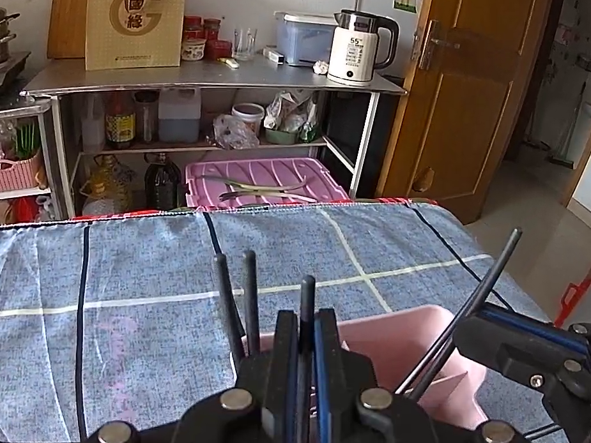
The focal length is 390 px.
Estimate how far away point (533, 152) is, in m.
3.12
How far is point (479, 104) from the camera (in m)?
1.51
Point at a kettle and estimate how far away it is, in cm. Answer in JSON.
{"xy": [356, 36], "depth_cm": 110.4}
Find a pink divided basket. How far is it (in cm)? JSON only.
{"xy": [391, 341], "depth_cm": 25.0}
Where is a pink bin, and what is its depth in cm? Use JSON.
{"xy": [303, 177], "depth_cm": 144.8}
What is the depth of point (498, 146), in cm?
175.8
